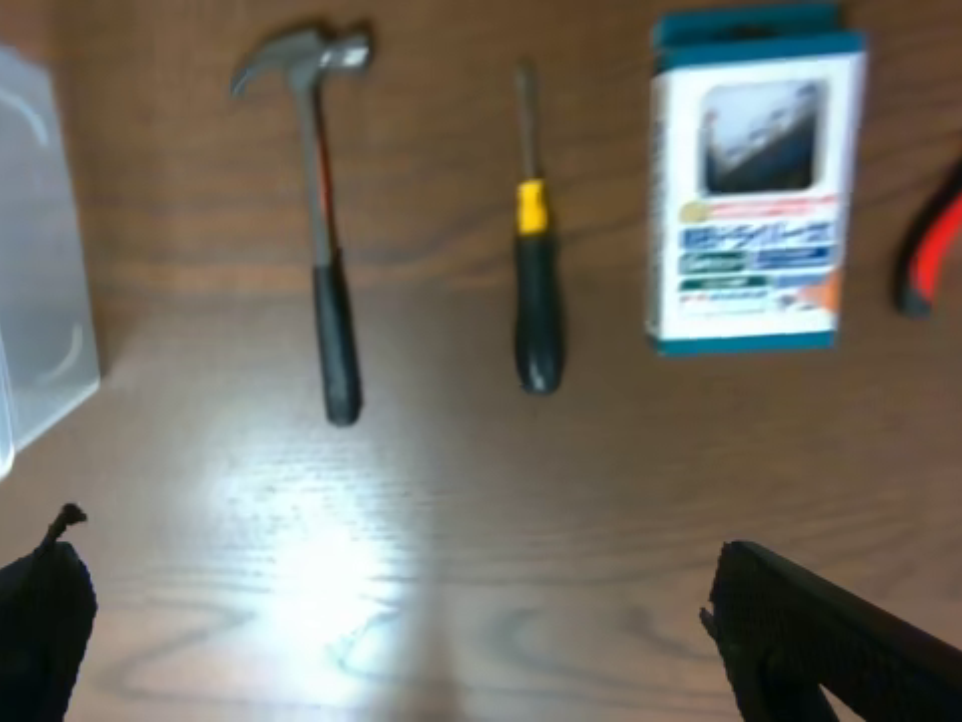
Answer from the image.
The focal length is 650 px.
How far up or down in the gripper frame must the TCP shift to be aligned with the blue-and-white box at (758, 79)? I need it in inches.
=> Up 2.6 in.
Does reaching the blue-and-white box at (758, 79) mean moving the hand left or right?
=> Right.
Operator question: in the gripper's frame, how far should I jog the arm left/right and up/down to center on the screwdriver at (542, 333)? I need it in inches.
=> Right 2.6 in, down 1.8 in.
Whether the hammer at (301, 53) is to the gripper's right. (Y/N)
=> N.
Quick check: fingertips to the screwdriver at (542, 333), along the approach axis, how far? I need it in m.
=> 0.209 m.
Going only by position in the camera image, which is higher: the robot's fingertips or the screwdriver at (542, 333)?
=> The screwdriver at (542, 333).
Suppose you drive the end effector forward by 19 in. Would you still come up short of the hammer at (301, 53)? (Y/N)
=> N.
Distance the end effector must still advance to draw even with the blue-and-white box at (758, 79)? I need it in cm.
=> 21.8 cm.
